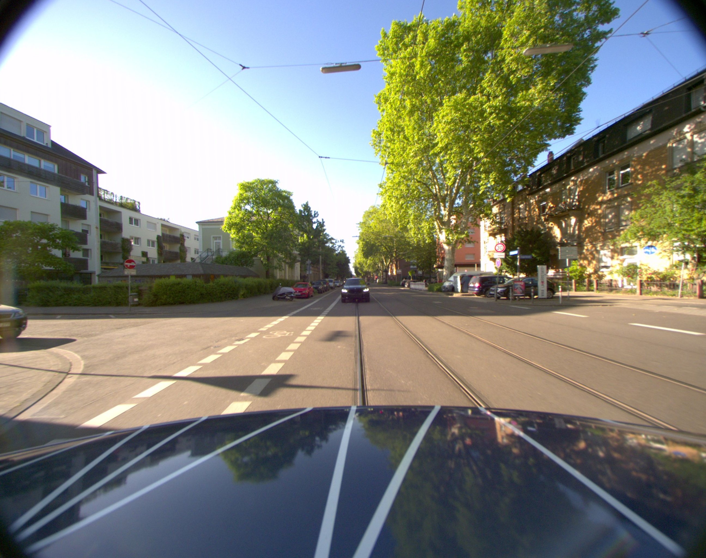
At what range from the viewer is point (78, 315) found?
45.7 ft

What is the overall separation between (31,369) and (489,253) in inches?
1859

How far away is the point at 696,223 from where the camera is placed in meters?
13.6

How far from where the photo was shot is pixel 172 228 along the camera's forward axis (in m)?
45.8

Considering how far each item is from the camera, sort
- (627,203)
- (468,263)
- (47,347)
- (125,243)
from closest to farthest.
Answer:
(47,347), (627,203), (125,243), (468,263)

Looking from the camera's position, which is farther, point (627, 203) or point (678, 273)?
point (627, 203)

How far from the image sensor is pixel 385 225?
59.3 m

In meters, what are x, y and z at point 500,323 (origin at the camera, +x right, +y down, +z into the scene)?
(5.23, 1.49, 8.88)

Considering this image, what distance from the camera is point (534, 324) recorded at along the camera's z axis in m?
8.78

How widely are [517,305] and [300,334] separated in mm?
12873

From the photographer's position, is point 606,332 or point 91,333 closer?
point 606,332

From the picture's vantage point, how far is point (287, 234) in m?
33.0

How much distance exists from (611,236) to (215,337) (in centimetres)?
3079

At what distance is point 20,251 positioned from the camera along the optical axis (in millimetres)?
18331

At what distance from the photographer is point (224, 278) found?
67.0 feet

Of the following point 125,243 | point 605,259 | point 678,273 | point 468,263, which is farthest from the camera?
point 468,263

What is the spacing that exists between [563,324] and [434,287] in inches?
801

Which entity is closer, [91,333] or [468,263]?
[91,333]

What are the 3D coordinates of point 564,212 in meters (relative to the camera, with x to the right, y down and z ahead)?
(21.52, -7.07, 25.35)

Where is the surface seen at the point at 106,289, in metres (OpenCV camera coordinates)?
(-16.86, 0.53, 16.88)

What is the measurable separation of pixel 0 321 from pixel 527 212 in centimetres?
4254

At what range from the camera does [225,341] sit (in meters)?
7.09

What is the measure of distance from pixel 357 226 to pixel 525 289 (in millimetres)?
50530
